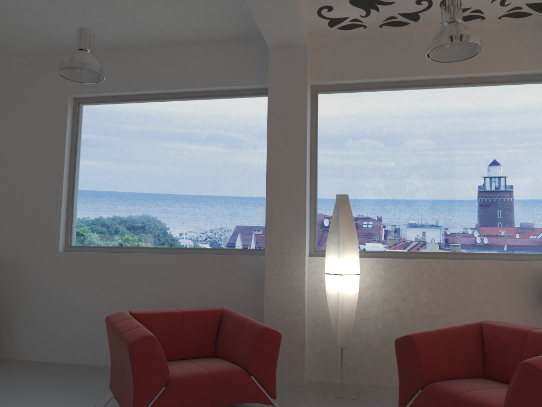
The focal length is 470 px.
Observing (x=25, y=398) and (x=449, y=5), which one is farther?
(x=25, y=398)

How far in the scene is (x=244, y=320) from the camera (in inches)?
150

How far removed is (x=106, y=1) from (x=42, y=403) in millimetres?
3514

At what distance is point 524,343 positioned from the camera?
3263 millimetres

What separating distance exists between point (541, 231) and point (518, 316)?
83cm

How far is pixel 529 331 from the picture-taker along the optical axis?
10.8ft

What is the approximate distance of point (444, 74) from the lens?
462 cm

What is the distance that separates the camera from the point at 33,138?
5.47 metres

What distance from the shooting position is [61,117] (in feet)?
17.8

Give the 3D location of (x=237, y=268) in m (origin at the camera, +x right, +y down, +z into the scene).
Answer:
(-0.35, 0.67, 4.83)

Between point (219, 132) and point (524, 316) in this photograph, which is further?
point (219, 132)

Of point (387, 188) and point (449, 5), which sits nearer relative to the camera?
point (449, 5)

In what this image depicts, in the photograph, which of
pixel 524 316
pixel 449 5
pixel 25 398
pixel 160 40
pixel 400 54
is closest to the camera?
pixel 449 5

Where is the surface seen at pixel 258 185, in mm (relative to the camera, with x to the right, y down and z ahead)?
(-139, -195, 5014)

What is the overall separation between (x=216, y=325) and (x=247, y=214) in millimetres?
1359

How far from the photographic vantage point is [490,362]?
3405 mm

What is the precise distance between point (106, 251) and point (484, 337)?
3.88 m

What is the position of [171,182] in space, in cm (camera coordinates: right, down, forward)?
(-111, -24, 521)

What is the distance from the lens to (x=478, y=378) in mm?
3426

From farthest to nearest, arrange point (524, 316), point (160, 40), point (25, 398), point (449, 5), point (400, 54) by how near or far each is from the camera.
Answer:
point (160, 40) > point (400, 54) > point (524, 316) > point (25, 398) > point (449, 5)

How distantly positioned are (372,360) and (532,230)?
195 centimetres

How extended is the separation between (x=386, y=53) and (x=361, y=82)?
1.20ft

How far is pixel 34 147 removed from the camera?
17.9ft
